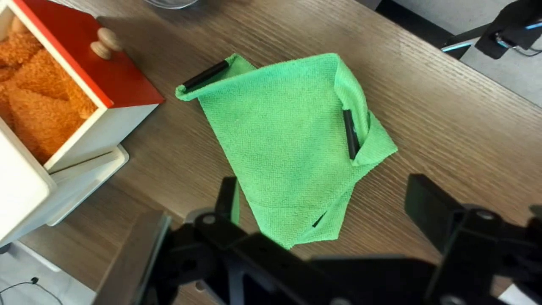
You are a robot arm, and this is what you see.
As the crow flies, the lime-green cloth near (287, 135) to the point at (428, 67) is 144 millimetres.
The photo places the point at (194, 202) at a depth of 364 millimetres.
Comparing the point at (488, 186) and the point at (137, 239), the more distant object is the point at (488, 186).
Between the point at (488, 186) and the point at (294, 170), the distance is 182 millimetres.
In camera coordinates, the point at (428, 67) has a depth of 279 millimetres.
The lime-green cloth near (287, 135) has a depth from the camera of 321 millimetres.
The 3D distance between the point at (104, 133) and the point at (194, 202) comes to 124 millimetres.
